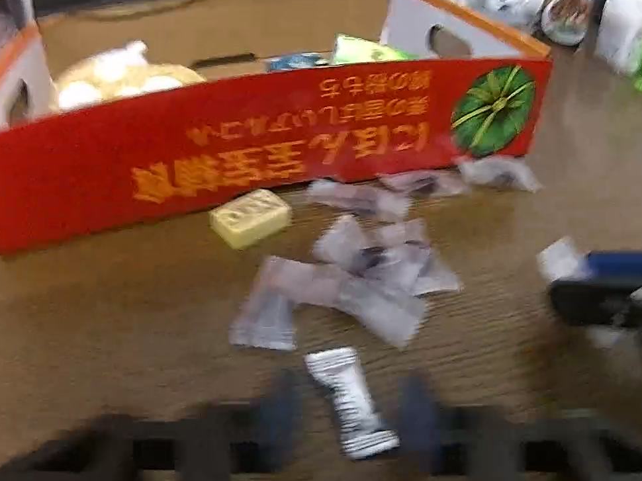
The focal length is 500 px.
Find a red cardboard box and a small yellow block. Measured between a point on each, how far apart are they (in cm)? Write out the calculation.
Red cardboard box: pixel (48, 178), depth ≈ 19.4 cm
Small yellow block: pixel (257, 214), depth ≈ 22.7 cm
Gap in the image plane ≈ 9.6 cm
Depth gap = 22.7 - 19.4 = 3.3 cm
Distance = sqrt(gap in the image plane^2 + depth gap^2) = sqrt(9.6^2 + 3.3^2) = 10.2 cm
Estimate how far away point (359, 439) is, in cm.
15.5
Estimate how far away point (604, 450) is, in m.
0.077
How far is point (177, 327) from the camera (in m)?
0.188
